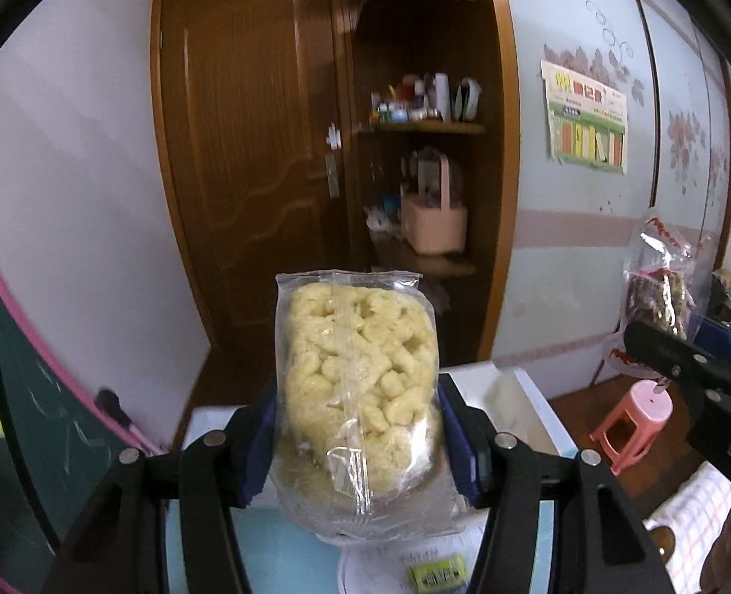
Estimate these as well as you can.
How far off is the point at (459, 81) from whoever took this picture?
28.3 in.
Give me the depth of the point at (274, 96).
40.6 in.
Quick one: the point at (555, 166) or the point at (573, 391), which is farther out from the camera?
The point at (573, 391).
